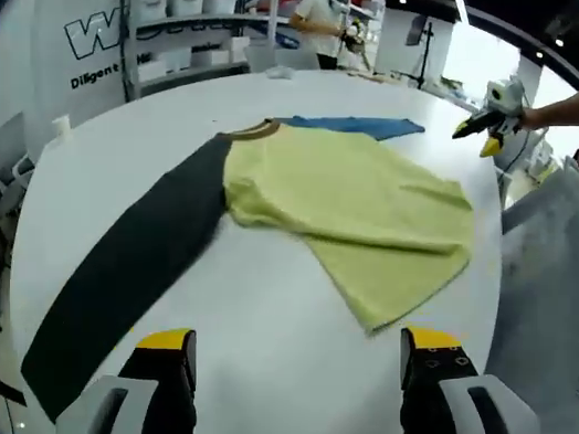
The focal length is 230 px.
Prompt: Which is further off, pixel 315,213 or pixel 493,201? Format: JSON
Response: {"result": "pixel 493,201"}

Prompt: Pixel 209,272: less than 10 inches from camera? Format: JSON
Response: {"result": true}

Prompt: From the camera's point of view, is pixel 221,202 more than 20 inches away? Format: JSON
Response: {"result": false}

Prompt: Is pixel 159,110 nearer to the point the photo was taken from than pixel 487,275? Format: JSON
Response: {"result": false}

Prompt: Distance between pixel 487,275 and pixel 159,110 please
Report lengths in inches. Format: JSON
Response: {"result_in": 32.0}

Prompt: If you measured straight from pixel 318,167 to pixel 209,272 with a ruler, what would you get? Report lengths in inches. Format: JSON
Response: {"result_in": 8.6}

